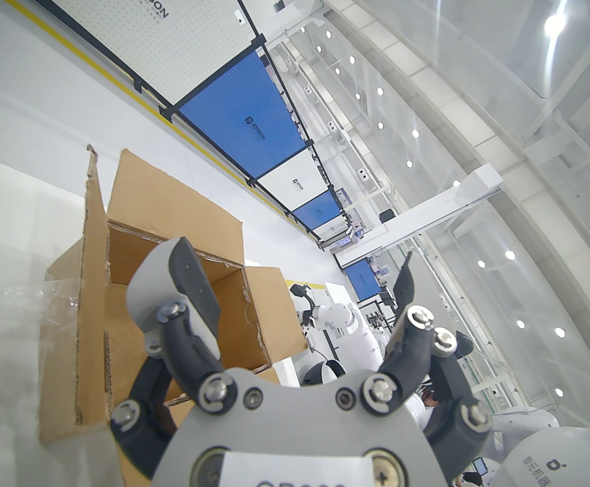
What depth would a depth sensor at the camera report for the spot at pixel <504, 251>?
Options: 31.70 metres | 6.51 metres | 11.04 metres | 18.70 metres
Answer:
6.51 metres
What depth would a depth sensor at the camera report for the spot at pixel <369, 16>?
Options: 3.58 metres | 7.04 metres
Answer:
7.04 metres
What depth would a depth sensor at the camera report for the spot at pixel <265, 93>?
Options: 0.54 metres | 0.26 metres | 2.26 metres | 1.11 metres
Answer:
2.26 metres
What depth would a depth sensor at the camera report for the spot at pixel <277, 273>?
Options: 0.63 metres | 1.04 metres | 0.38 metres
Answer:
0.63 metres
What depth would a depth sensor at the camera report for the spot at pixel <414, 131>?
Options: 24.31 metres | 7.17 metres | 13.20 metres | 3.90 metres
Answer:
7.17 metres
